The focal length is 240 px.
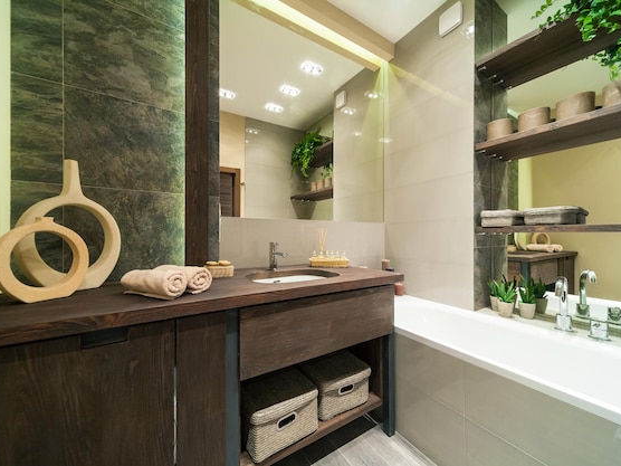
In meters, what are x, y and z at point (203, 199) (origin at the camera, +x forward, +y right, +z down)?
(1.24, -0.55, -0.17)

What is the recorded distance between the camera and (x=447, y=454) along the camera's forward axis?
3.87ft

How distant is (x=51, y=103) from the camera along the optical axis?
0.97 meters

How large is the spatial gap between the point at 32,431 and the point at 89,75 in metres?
1.31

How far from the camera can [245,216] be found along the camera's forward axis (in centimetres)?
156

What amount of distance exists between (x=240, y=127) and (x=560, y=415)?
1962 millimetres

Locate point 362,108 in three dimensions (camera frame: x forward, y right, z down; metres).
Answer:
(2.24, 0.46, -1.13)

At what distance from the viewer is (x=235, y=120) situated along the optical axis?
4.99 feet

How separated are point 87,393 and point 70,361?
0.34 ft

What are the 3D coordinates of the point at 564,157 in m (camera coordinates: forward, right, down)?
(1.59, 1.59, -0.48)

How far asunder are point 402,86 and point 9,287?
104 inches

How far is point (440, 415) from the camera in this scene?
121cm

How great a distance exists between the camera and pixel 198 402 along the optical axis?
0.79 m

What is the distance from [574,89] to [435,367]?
5.98ft

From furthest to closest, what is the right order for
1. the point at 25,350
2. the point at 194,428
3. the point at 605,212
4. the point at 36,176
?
1. the point at 605,212
2. the point at 36,176
3. the point at 194,428
4. the point at 25,350

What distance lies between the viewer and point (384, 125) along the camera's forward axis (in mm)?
2306

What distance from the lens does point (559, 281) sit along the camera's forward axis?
1466 mm

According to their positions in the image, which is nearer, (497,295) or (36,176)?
(36,176)

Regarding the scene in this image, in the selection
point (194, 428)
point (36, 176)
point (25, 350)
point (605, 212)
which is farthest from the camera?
point (605, 212)

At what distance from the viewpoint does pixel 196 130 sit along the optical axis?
123 cm

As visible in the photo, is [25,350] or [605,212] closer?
[25,350]

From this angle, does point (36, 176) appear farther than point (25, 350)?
Yes

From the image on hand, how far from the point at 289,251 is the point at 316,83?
133 cm
